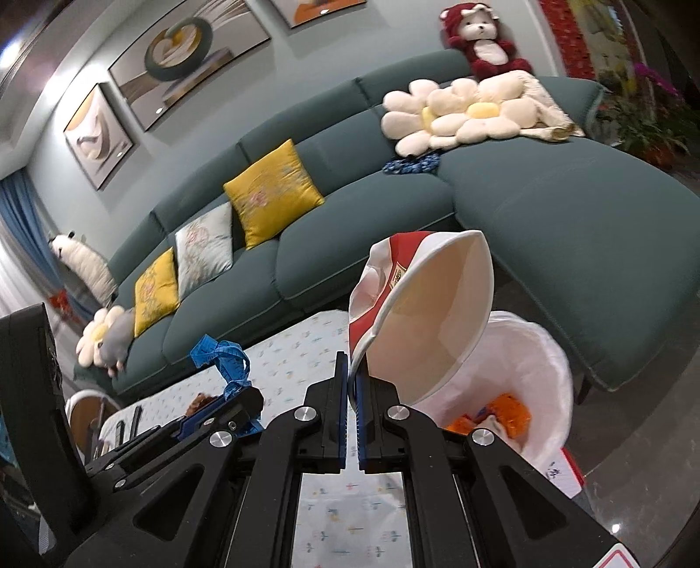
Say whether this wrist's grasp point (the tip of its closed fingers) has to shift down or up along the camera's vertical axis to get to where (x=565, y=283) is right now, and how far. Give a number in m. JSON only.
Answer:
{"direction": "up", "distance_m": 0.057}

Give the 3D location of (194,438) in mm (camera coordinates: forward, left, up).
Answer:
(90, 67, -62)

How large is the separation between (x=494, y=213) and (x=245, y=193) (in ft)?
3.601

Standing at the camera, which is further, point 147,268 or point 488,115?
point 147,268

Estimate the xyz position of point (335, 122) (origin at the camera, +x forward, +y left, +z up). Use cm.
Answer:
(123.2, 8.7, 91.2)

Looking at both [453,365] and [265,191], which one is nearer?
[453,365]

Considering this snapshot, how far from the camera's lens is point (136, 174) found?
1.243 meters

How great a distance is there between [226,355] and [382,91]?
151.7cm

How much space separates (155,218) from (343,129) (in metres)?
1.278

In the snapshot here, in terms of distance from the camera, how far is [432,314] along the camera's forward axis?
15.3cm

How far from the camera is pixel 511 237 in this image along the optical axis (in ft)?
1.860

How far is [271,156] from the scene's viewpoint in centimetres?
116.6

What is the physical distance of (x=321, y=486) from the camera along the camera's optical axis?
1.007 ft

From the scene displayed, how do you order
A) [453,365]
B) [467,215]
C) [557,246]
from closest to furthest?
[453,365] < [557,246] < [467,215]

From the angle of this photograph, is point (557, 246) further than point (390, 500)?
Yes

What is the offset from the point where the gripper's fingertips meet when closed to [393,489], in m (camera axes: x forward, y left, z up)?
(0.138, -0.050, -0.204)

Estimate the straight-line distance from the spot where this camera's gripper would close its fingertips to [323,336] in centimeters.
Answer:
40.4

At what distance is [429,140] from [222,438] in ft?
4.421

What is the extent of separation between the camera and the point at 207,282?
1185mm

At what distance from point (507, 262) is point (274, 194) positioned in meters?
0.997

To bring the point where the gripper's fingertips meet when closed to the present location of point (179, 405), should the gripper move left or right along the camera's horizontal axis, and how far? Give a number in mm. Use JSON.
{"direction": "left", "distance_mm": 466}

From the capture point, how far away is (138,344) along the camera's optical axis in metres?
1.172

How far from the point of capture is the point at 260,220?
118.9 centimetres

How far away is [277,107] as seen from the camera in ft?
4.026

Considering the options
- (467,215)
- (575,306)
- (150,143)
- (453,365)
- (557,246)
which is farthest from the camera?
(150,143)

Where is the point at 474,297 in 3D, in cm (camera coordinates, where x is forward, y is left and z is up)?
(14.0, -6.7, -0.2)

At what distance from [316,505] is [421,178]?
3.341 feet
